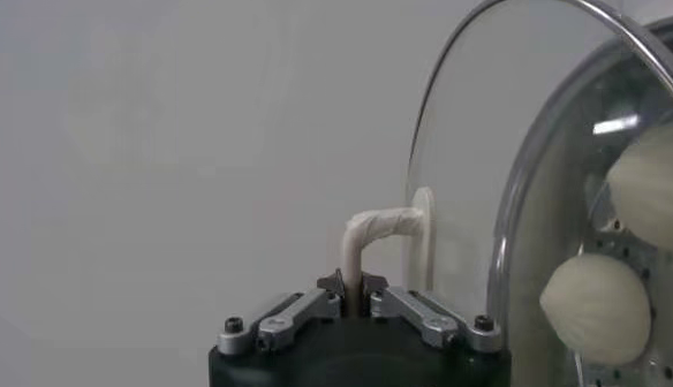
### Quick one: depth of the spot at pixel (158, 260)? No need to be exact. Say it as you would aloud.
Fifty-one centimetres

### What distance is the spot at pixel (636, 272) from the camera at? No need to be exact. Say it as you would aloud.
Twenty-seven centimetres

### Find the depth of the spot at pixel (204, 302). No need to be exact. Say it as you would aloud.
Fifty centimetres

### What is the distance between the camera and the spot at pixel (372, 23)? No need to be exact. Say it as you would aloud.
Fifty-four centimetres

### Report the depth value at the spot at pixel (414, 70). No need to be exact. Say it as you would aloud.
Fifty-three centimetres

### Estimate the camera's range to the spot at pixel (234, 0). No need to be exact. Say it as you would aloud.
Fifty-five centimetres

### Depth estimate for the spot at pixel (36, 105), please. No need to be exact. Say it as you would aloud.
Fifty-three centimetres

